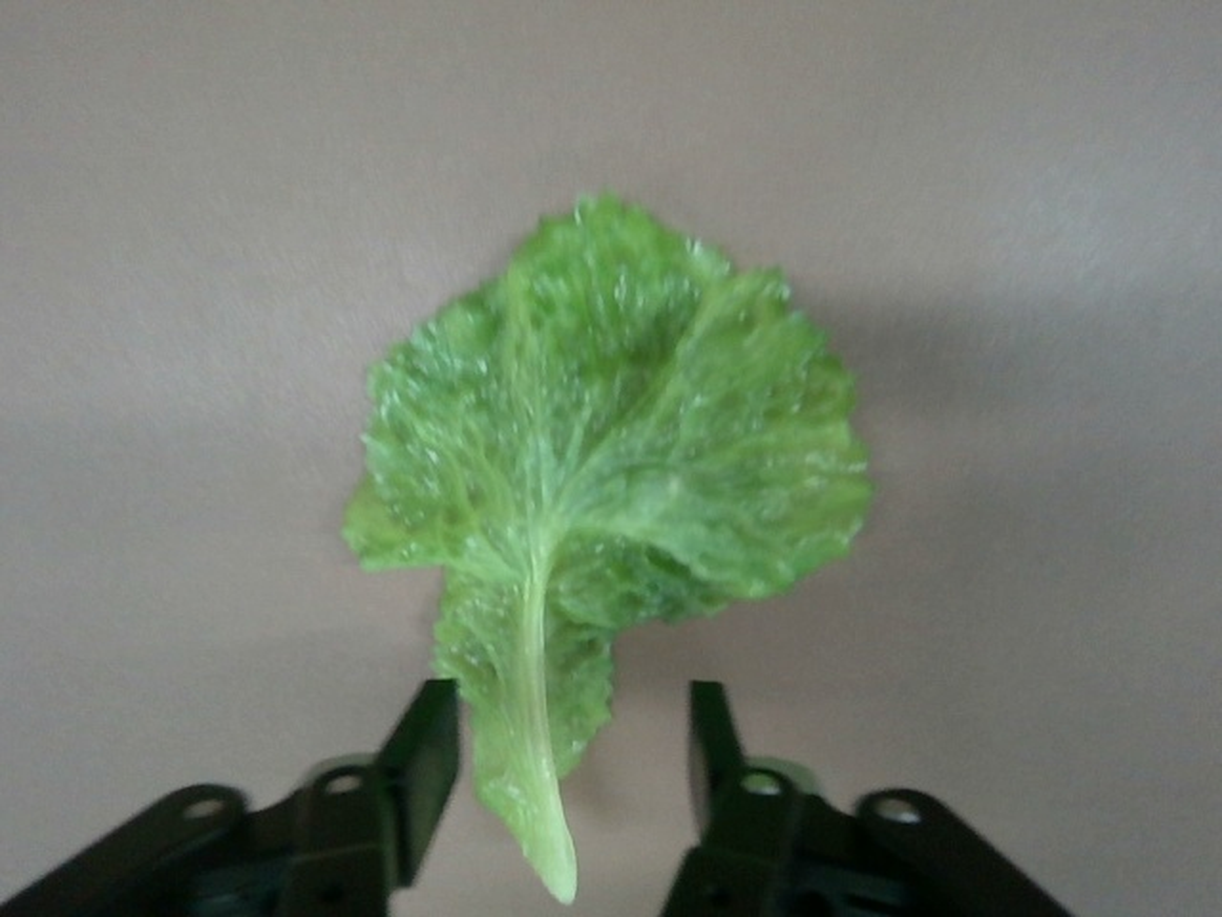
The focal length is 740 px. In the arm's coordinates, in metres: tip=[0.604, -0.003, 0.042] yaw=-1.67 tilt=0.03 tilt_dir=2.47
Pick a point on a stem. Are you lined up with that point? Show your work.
Stem: at (533, 765)
Going straight down, the gripper lands at: (582, 674)
Gap right in the image ≈ -0.012 m
Gap up in the image ≈ -0.019 m
Image right, in the arm's axes = (cos(yaw), sin(yaw)) = (cos(-1.67), sin(-1.67)) = (-0.099, -0.995)
Image up, in the arm's axes = (-sin(yaw), cos(yaw)) = (0.995, -0.099)
Move = gap right · image right + gap up · image up = -0.012 · (-0.099, -0.995) + (-0.019) · (0.995, -0.099) = (-0.018, 0.014) m
Goal = tip + move = (0.604, -0.003) + (-0.018, 0.014) = (0.586, 0.011) m
Length of the move = √((-0.018)² + 0.014²) = 0.023 m
Lined up (within 0.02 m)? 0.023 ≥ 0.02, so no
